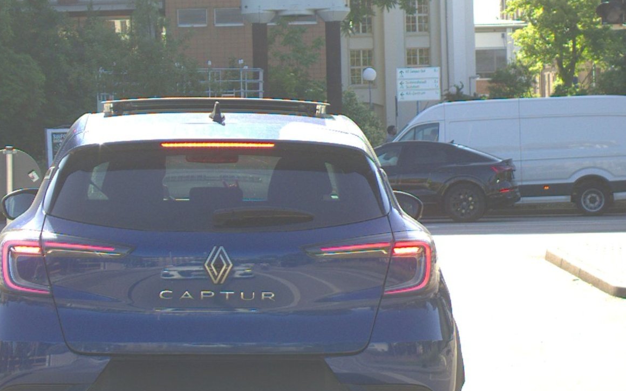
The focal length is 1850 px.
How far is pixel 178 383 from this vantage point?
249 inches

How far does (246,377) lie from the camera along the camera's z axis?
620 cm

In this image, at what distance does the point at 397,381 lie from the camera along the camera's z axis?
6306 mm

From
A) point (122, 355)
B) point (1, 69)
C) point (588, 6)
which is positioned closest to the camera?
point (122, 355)

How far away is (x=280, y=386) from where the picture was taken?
625cm

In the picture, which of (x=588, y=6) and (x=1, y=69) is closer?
(x=1, y=69)

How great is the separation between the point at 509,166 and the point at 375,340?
29.8 m

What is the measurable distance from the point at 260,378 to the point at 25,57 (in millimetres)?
50910

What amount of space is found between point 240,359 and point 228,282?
35cm

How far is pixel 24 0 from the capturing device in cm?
6533

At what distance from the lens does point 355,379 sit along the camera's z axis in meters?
6.22

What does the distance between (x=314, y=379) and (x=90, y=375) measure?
2.46 ft

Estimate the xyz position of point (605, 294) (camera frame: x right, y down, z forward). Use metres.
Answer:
(2.58, 0.86, 16.44)

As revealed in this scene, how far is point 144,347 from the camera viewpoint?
6172mm

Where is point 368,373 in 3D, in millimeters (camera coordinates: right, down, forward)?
(185, 593, 6223)

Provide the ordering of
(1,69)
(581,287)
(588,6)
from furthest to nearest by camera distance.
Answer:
(588,6), (1,69), (581,287)

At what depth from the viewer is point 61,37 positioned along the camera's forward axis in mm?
64061

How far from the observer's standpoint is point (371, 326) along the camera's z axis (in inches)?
247

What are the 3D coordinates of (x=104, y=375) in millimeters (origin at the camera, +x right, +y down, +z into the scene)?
(-697, 596, 6178)

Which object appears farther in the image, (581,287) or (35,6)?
(35,6)

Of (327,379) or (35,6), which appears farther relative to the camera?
(35,6)

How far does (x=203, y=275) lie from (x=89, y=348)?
451 mm

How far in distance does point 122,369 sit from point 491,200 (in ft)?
98.5
